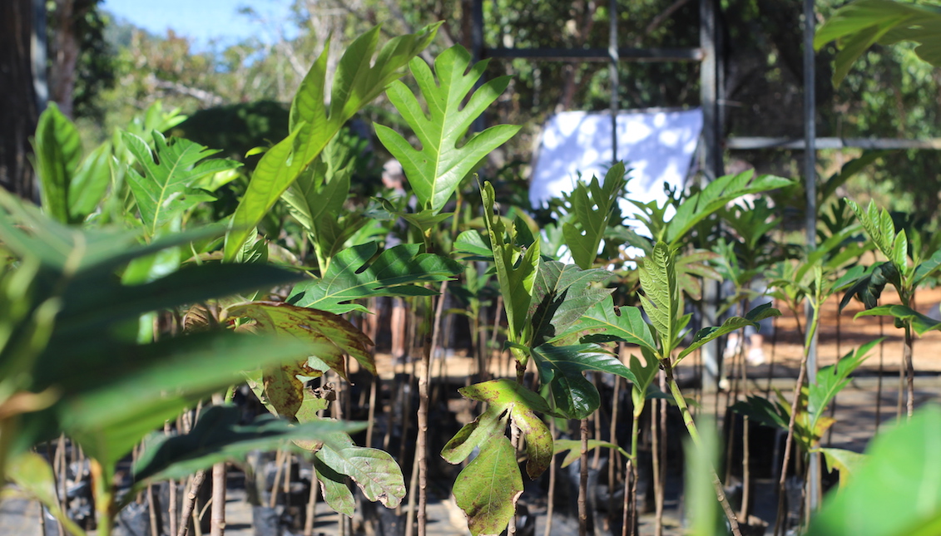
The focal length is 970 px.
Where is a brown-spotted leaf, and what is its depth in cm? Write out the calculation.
Location: (314, 331)
Opposite edges: (229, 307), (372, 356)
Size in pixels = √((372 − 229)² + (356 − 307)²) = 151 px
Real size ≈ 25.8 cm
Depth = focal length × real size / size in pixels = 970 × 25.8 / 151 = 165.7 cm
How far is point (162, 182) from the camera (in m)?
1.964
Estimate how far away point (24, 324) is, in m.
1.099
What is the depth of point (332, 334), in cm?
165.6
